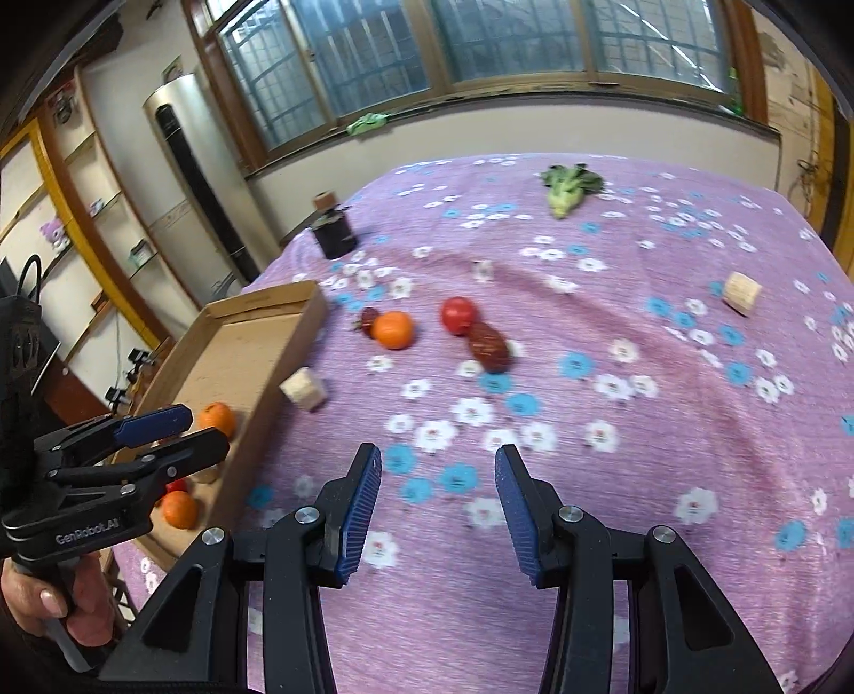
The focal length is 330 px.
To grasp the orange @ (393, 329), the gripper must open about 0.036 m.
Depth-wise, of the green vegetable @ (567, 186) and the orange @ (393, 329), the nearer is the orange.
